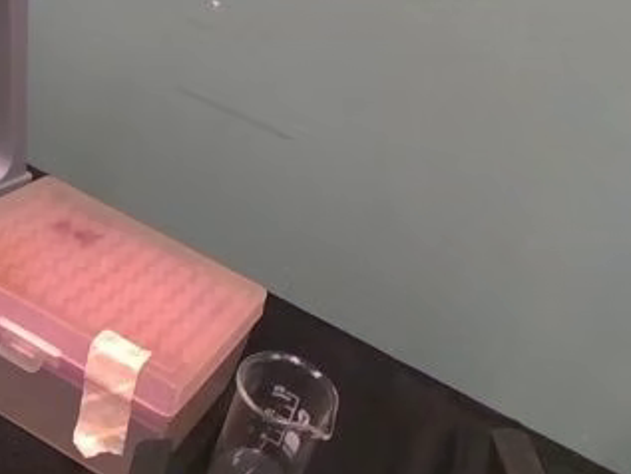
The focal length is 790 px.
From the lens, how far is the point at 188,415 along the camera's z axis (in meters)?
0.295

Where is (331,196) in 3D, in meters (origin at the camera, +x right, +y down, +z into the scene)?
(0.014, -0.037, 0.704)

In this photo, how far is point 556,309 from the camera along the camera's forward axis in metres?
0.676

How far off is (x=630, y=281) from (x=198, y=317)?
454 mm

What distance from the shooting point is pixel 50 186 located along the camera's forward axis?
342 millimetres

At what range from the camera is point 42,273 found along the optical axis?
294 mm

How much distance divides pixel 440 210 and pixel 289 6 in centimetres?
21.5

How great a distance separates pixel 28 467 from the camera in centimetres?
28.5

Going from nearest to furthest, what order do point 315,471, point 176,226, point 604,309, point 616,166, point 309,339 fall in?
1. point 315,471
2. point 309,339
3. point 616,166
4. point 604,309
5. point 176,226

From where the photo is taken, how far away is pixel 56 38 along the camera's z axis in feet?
2.418

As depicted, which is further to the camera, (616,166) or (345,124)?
(345,124)

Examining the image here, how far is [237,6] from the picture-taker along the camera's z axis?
0.666 metres

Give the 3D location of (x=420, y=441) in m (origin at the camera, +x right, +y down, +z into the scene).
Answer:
(0.048, 0.093, 0.367)

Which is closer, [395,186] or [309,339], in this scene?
[309,339]

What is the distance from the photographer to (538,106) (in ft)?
2.027

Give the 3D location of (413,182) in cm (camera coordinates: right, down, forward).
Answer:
(8.3, -4.8, 67.4)

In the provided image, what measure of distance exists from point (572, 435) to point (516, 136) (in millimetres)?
277

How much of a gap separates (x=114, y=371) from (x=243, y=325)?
2.32 inches

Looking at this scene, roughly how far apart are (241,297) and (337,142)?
378mm

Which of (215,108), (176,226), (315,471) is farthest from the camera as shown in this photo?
(176,226)

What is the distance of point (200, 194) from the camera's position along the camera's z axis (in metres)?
0.749

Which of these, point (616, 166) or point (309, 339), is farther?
point (616, 166)

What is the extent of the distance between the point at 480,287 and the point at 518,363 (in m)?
0.077
